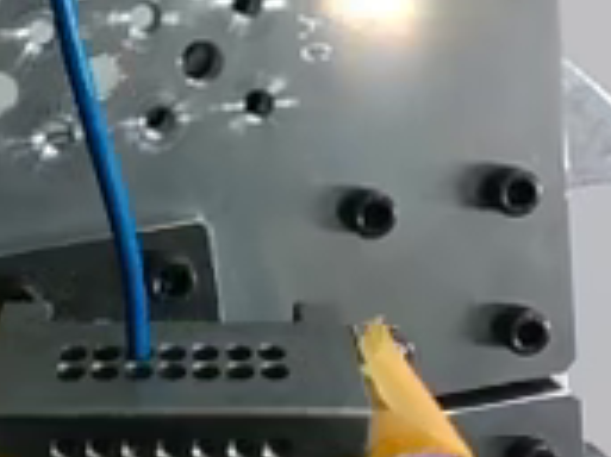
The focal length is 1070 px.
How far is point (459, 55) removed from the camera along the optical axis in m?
0.219

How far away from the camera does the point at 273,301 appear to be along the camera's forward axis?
22.2 centimetres

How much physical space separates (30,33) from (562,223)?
0.379ft

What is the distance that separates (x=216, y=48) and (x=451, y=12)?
0.047 metres

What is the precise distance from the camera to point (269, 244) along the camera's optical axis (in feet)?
0.718

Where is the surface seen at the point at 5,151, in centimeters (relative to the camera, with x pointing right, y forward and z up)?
(-5.7, 20.1, 1.5)

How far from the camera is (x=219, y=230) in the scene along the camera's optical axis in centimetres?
21.6

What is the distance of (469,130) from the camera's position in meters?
0.224

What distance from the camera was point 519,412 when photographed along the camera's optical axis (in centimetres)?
24.1

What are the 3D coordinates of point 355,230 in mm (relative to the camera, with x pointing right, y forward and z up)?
(10, 221, 0)

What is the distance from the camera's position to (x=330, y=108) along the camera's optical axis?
0.707 ft

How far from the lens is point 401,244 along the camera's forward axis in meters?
0.226

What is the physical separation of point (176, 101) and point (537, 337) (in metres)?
0.091

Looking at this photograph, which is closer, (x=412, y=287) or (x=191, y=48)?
(x=191, y=48)

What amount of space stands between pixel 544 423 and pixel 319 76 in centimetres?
9.1

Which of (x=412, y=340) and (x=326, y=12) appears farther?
(x=412, y=340)
